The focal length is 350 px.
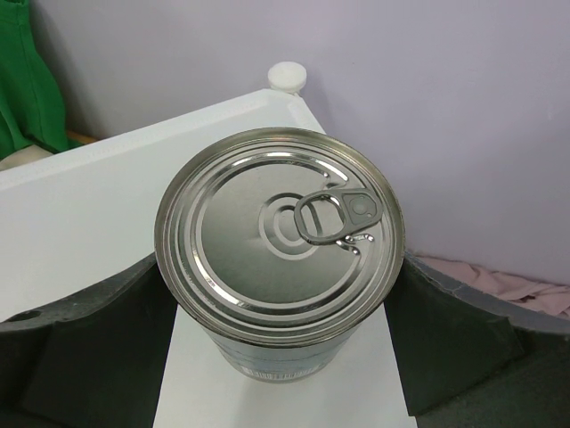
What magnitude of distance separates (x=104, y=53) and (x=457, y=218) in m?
0.507

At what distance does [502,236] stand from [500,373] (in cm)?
44.8

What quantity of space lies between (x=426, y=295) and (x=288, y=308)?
40mm

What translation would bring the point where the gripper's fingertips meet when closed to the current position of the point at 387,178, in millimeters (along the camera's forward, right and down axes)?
(274, 127, -61)

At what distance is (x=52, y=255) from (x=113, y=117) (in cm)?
41.0

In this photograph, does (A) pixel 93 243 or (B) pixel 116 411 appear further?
(A) pixel 93 243

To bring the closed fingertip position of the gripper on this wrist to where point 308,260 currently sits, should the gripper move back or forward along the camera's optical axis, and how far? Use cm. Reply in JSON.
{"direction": "back", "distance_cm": 4.6}

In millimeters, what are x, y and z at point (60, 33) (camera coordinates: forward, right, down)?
(462, -302, -244)

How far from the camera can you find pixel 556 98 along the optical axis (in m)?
0.281

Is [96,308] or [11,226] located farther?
[11,226]

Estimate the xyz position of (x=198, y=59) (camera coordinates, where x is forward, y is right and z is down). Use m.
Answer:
(0.393, -0.099, -0.177)

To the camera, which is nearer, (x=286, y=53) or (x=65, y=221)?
(x=65, y=221)

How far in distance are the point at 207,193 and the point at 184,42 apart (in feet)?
1.106

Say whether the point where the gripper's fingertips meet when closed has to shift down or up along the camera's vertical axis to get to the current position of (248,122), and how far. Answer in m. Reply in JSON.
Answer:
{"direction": "up", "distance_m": 0.094}

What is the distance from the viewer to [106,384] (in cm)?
8.4

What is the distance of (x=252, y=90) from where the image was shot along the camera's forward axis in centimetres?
39.7

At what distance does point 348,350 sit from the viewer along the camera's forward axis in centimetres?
20.2

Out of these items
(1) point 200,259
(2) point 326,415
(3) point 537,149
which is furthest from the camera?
(3) point 537,149

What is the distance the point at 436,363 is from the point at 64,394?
8.9cm

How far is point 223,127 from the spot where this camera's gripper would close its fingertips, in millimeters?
175

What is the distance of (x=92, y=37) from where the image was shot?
0.439 m

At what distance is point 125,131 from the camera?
1.969 ft

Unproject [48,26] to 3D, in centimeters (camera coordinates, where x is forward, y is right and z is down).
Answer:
(46.1, -31.6, -25.3)

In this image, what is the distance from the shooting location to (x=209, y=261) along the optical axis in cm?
10.3

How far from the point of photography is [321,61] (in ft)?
1.089

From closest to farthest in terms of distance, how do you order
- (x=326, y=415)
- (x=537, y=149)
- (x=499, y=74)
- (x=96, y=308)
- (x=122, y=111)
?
(x=96, y=308)
(x=326, y=415)
(x=499, y=74)
(x=537, y=149)
(x=122, y=111)

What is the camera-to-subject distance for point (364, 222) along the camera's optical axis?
0.109 metres
